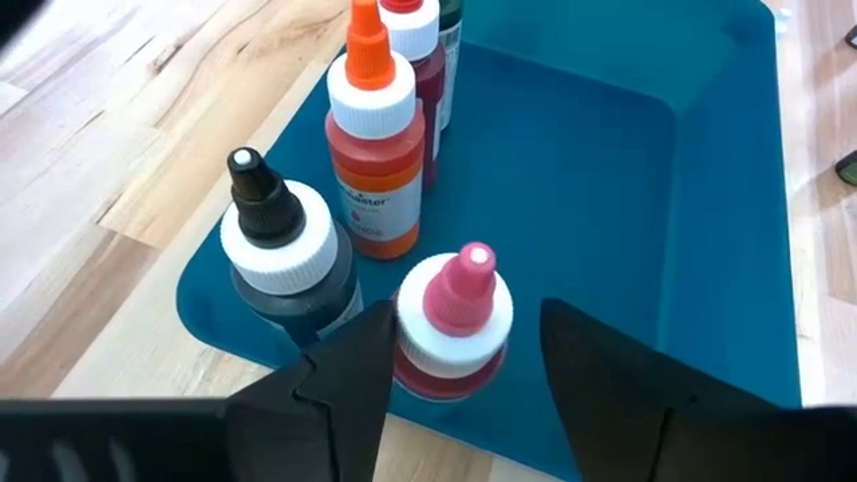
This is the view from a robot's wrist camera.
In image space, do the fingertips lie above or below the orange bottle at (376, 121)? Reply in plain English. The fingertips appear below the orange bottle at (376, 121) in the frame.
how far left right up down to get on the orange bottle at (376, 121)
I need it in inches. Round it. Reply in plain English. Adjust 1 inch to the left and 2 inches up.
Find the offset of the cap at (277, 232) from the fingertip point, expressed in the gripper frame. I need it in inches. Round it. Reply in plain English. 2 inches to the left, 1 inch up and 0 inches back to get there.
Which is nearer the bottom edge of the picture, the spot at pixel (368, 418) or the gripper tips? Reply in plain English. The spot at pixel (368, 418) is nearer the bottom of the picture than the gripper tips.
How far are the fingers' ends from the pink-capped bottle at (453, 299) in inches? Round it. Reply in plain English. That's about 1 inch.
